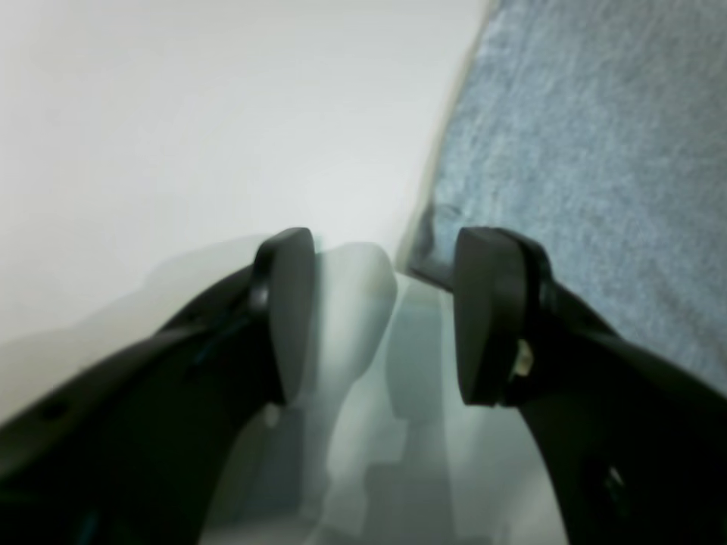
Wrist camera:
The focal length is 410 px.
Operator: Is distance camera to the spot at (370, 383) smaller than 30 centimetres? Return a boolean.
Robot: true
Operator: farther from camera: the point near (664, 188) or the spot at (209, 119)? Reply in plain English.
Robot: The point near (664, 188) sits farther back.
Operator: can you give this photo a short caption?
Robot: gripper reaching for a cloth corner
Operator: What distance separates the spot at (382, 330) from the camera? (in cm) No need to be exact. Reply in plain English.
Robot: 15 centimetres from the camera.
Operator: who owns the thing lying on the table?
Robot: i can't tell who owns it from a photo.
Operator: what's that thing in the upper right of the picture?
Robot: it looks like a piece of grey-blue fabric lying flat on the surface.
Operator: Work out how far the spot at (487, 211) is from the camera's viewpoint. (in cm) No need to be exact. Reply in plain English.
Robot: 16 centimetres.
